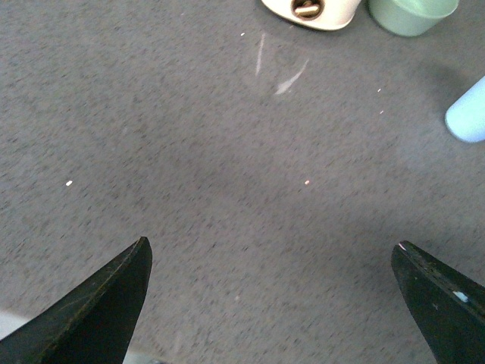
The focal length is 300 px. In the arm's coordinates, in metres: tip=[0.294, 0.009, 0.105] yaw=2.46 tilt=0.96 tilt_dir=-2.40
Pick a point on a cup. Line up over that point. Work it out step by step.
Cup: at (406, 18)
Where the gripper would land: (205, 294)
Gap right in the picture ≈ 0.235 m
Gap up in the picture ≈ 0.344 m
Picture right, in the arm's axes = (cos(yaw), sin(yaw)) = (cos(2.46), sin(2.46)) = (-0.777, 0.630)
Picture up, in the arm's axes = (-sin(yaw), cos(yaw)) = (-0.630, -0.777)
Move = gap right × picture right + gap up × picture up = 0.235 × (-0.777, 0.630) + 0.344 × (-0.630, -0.777) = (-0.399, -0.119) m
Target = tip + move = (0.294, 0.009) + (-0.399, -0.119) = (-0.105, -0.110) m
Length of the move = √((-0.399)² + (-0.119)²) = 0.416 m
Lined up before the move (within 0.02 m)? 0.416 ≥ 0.02, so no
